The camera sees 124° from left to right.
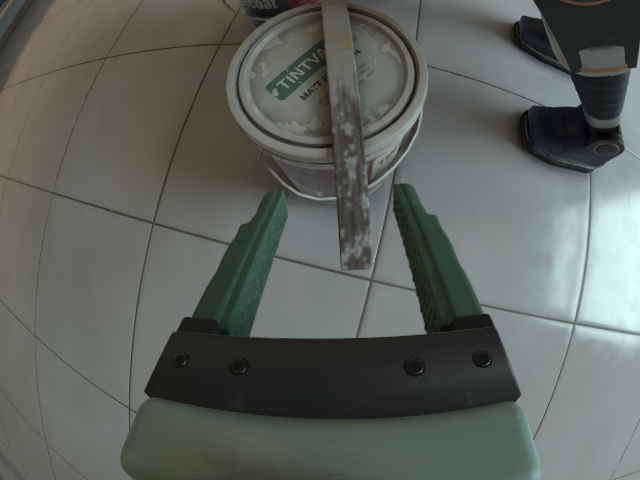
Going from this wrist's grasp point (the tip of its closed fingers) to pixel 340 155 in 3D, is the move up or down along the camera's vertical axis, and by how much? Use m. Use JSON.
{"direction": "up", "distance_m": 0.043}

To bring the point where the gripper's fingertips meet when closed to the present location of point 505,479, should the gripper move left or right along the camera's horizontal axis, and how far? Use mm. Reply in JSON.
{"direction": "right", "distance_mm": 19}

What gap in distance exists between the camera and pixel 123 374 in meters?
0.472

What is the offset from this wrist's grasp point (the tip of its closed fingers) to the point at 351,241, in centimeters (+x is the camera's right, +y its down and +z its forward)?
(1.2, 2.4, 5.1)

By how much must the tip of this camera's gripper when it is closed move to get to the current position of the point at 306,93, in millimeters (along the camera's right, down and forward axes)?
(-23, -110, 81)

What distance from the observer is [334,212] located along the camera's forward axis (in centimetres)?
45.2

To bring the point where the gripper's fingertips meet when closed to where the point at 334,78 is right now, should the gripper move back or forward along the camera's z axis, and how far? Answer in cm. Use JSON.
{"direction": "forward", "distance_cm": 6.5}

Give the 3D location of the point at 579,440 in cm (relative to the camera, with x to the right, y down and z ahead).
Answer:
(55.0, 42.5, 34.8)

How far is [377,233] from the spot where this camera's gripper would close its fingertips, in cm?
28.6

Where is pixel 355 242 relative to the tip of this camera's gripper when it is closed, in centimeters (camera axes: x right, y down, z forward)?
(1.5, 2.5, 5.0)

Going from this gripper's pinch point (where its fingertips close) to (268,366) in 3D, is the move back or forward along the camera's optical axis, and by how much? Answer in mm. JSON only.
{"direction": "back", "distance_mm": 108}

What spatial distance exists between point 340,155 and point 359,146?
0.017m

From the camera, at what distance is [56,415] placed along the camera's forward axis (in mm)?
491

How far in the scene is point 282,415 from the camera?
48 millimetres

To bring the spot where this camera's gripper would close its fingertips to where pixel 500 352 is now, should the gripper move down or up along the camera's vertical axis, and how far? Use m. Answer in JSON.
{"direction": "down", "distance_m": 0.047}

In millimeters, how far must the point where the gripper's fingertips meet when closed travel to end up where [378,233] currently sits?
286

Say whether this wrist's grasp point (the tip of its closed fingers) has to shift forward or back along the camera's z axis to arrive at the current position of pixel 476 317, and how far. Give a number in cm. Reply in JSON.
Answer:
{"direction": "back", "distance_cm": 9.4}

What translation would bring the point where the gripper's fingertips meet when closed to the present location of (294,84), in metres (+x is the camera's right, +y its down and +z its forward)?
(-0.035, -0.122, 0.083)

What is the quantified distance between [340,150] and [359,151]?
1.5 centimetres

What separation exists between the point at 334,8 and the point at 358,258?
0.253m
